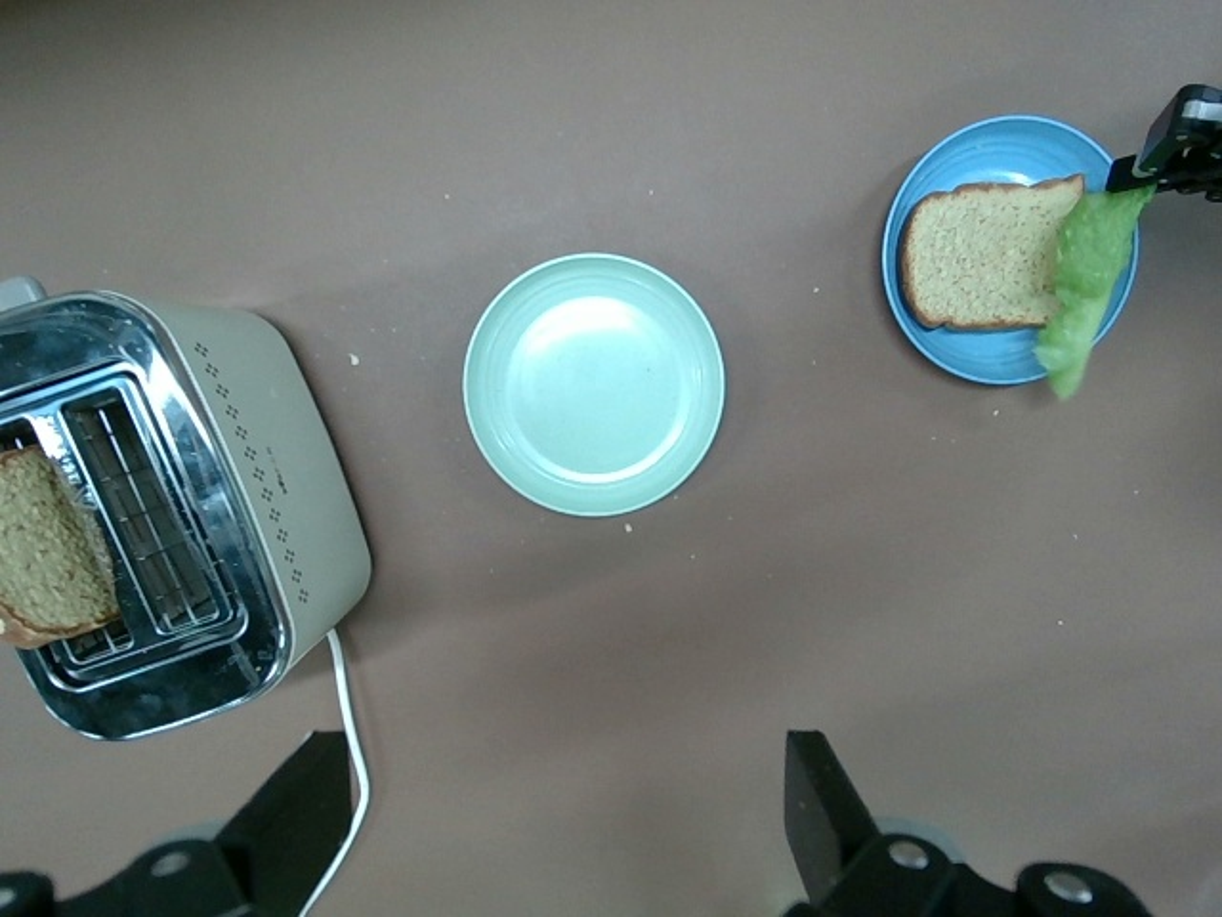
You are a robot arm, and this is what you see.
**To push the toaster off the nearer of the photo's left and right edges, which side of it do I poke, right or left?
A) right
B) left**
A

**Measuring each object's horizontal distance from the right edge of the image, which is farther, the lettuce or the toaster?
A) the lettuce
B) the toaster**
B

